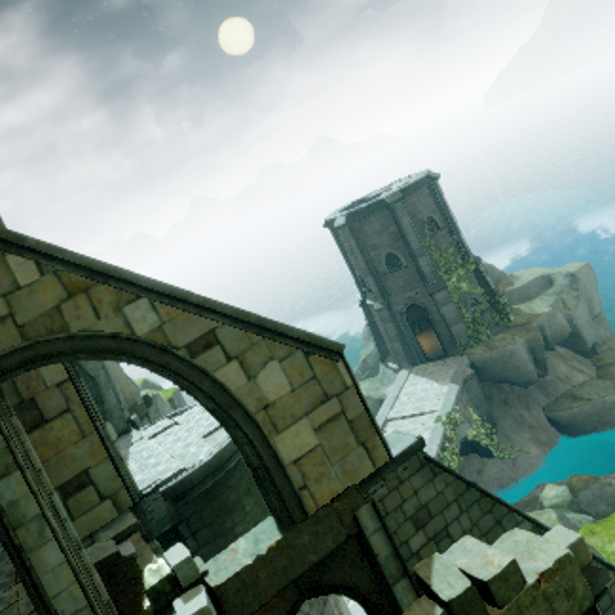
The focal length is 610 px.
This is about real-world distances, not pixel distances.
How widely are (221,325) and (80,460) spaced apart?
544 cm

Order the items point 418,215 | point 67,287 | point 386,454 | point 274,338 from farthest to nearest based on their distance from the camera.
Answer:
point 418,215
point 386,454
point 274,338
point 67,287

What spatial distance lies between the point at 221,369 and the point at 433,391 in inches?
959

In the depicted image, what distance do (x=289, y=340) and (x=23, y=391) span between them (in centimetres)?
613

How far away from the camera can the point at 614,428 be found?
110 ft

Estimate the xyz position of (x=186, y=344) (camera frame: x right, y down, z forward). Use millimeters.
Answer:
(-2038, 592, 9984)

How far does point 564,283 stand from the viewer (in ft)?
134

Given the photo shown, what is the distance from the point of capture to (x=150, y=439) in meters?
18.2

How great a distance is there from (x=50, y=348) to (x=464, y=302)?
30383 millimetres

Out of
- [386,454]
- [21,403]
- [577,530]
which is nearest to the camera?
[386,454]

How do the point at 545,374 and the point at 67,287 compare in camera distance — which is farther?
the point at 545,374

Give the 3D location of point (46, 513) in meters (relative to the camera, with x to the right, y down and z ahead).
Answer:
(-3.87, 3.01, 8.80)

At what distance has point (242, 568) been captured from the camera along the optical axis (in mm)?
10328

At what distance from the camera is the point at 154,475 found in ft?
48.9

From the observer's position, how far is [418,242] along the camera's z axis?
35356 mm

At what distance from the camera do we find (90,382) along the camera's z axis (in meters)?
19.2

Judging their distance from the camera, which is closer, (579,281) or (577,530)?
(577,530)

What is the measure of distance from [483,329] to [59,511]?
30366 millimetres

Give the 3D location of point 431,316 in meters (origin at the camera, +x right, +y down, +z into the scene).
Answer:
(6.80, 0.31, 36.43)

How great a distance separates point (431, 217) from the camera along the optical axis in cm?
3626

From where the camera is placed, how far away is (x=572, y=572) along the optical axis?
791 centimetres

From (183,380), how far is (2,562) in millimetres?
7745
